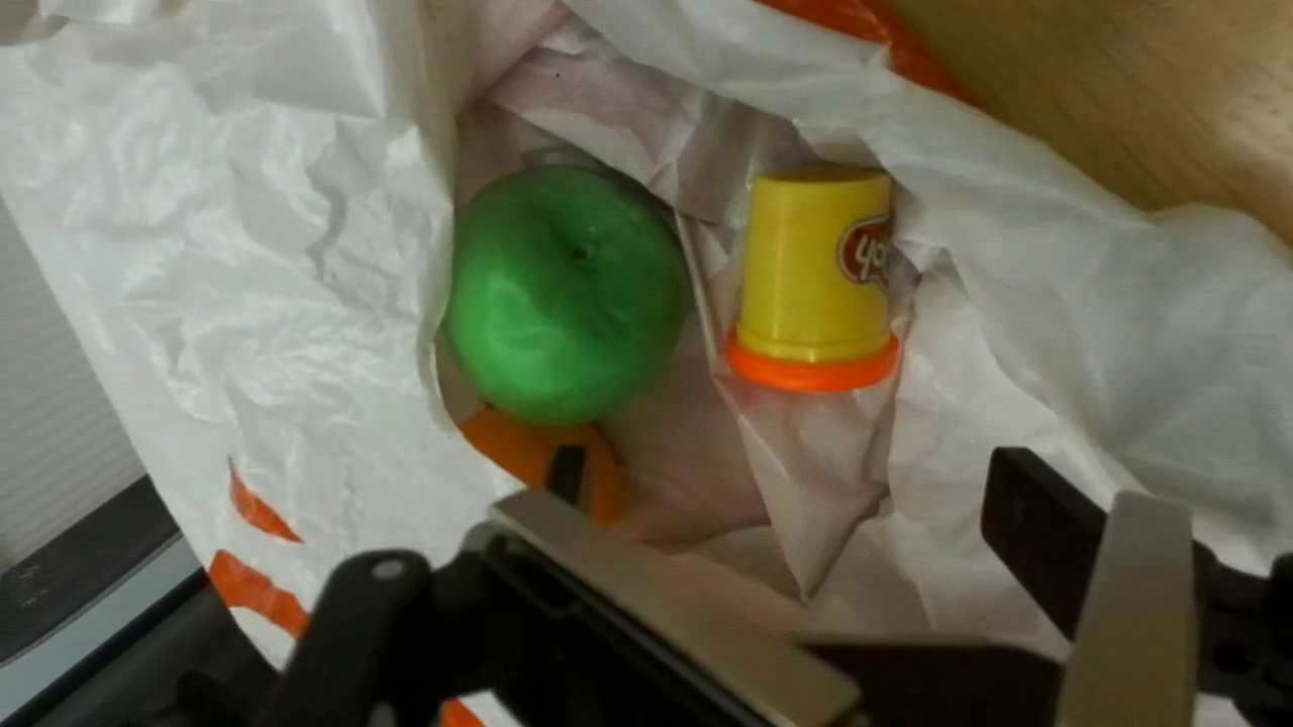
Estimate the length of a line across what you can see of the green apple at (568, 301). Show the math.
Actual size ≈ 7.3 cm
Edge pixels: (553, 425), (586, 166)
Size in pixels = √((586 − 553)² + (425 − 166)²) = 261 px
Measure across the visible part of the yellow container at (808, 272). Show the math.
Actual size ≈ 3.7 cm
Edge pixels: (744, 279), (886, 279)
Size in pixels = 886 − 744 = 142 px
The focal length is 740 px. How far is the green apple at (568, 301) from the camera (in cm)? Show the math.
Distance from the camera = focal length × actual size / size in pixels = 740 × 7.3 / 261 = 20.7 cm
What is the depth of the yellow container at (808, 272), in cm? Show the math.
Distance from the camera = focal length × actual size / size in pixels = 740 × 3.7 / 142 = 19.3 cm
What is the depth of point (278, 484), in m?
0.20
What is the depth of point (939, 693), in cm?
8.3
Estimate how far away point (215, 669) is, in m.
2.46
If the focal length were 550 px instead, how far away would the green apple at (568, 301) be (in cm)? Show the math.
Distance from the camera = focal length × actual size / size in pixels = 550 × 7.3 / 261 = 15.4 cm
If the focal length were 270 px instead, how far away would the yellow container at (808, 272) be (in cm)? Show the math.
Distance from the camera = focal length × actual size / size in pixels = 270 × 3.7 / 142 = 7.0 cm
